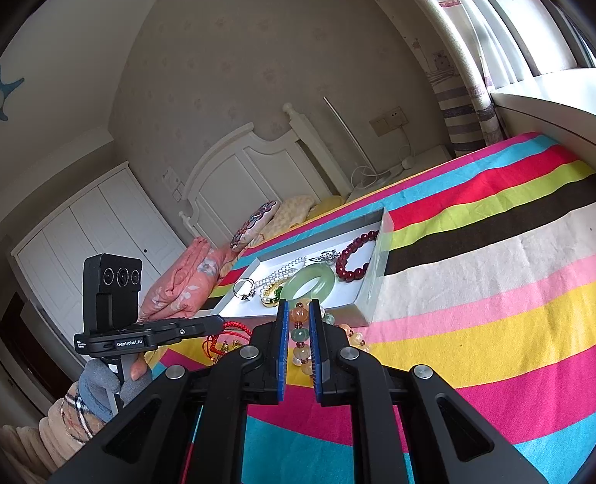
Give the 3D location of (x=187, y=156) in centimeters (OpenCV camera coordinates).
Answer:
(-86.9, -68.1, 163.9)

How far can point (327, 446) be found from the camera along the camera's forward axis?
0.381ft

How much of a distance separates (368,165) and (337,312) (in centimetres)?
100.3

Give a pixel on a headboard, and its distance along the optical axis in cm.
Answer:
(239,164), 142.7 cm

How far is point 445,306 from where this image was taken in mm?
157

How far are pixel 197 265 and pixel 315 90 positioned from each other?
1.177 m

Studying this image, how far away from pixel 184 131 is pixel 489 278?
1.900 metres

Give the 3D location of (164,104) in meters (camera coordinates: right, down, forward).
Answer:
(-1.036, -1.084, 1.405)

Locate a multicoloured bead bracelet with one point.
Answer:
(300, 337)

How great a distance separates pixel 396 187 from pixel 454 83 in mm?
501

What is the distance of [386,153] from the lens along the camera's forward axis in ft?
3.432

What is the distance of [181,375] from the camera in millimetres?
62

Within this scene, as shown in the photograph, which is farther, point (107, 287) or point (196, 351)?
point (196, 351)

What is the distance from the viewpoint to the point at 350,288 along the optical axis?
0.849 feet

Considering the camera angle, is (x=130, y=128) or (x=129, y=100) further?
(x=130, y=128)

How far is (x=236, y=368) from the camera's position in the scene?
0.225 feet

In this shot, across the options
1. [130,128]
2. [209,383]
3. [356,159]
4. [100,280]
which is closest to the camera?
[209,383]

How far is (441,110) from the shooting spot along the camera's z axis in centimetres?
61.0

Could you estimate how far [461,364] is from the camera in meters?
0.110
